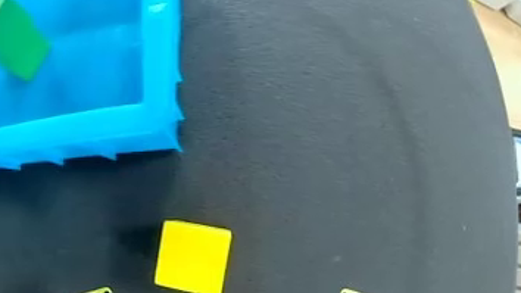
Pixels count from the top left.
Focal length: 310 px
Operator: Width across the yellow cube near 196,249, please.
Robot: 3.0 cm
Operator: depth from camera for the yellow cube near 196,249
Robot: 13.4 cm
